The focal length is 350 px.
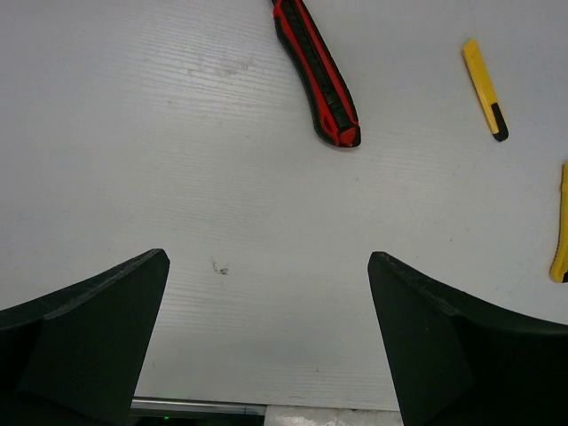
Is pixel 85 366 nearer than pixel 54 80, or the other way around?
pixel 85 366

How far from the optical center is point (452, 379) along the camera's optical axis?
78 mm

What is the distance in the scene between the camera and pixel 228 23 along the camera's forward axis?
0.307 meters

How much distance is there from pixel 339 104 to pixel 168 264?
0.731 feet

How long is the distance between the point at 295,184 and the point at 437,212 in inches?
5.80

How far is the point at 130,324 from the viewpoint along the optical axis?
0.376ft

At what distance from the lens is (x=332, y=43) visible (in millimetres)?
317

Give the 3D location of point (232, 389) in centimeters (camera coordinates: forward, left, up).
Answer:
(35.1, 4.8, -17.3)

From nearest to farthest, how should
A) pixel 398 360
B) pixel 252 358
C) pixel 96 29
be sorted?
pixel 398 360
pixel 96 29
pixel 252 358

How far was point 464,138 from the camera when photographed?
340 millimetres

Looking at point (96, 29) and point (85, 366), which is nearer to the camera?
point (85, 366)

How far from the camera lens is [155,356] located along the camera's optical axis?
33.9 centimetres

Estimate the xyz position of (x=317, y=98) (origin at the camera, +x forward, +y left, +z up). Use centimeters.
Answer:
(30.8, -3.3, 10.7)

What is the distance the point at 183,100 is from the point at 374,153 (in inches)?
7.30

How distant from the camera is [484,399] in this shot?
0.068 meters

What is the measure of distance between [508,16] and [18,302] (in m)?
0.538

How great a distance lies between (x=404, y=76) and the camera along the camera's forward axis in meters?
0.327

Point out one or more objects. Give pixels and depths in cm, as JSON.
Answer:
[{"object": "loose red-black knife", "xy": [318, 75], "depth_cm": 30.5}]
